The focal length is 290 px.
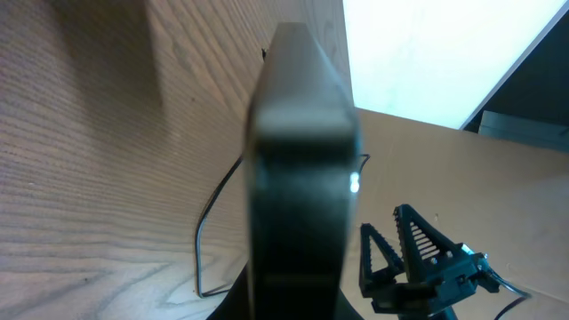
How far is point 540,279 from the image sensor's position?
790mm

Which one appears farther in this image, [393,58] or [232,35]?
[393,58]

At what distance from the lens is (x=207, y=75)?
0.912ft

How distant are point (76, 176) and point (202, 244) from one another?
201 mm

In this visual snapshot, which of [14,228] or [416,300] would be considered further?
[416,300]

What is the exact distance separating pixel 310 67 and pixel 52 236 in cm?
21.0

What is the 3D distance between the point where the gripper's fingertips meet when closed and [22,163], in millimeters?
161

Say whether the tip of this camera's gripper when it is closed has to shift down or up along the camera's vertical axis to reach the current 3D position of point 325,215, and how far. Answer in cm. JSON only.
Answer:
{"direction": "up", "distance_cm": 2.5}

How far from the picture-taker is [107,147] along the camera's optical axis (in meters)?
0.203

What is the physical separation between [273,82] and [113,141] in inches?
7.57

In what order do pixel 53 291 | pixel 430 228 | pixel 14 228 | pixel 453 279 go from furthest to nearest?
1. pixel 430 228
2. pixel 453 279
3. pixel 53 291
4. pixel 14 228

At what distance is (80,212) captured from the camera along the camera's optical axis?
198 millimetres

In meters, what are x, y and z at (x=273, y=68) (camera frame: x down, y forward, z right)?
(-0.021, 0.065, -0.003)

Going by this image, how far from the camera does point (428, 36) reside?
61.6cm

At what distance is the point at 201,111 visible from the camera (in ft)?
0.935

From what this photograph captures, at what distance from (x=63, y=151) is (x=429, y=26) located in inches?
25.64

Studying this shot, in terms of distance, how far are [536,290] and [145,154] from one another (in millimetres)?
1037

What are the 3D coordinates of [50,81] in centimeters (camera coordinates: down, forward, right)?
(-4.4, 15.8, -13.1)

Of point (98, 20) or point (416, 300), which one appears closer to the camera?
point (98, 20)

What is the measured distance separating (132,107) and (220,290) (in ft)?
1.138

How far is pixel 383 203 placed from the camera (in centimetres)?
95.2

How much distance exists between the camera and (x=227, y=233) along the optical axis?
418 mm

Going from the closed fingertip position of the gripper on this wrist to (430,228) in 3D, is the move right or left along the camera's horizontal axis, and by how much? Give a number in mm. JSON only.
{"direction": "right", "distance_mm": 151}

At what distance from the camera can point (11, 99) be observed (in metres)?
0.145

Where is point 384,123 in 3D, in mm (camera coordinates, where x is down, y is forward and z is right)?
(-132, 1023, 345)

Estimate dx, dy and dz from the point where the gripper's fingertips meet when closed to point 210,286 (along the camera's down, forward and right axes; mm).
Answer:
(152, 327, -112)

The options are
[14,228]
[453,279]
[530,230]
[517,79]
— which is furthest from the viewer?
[530,230]
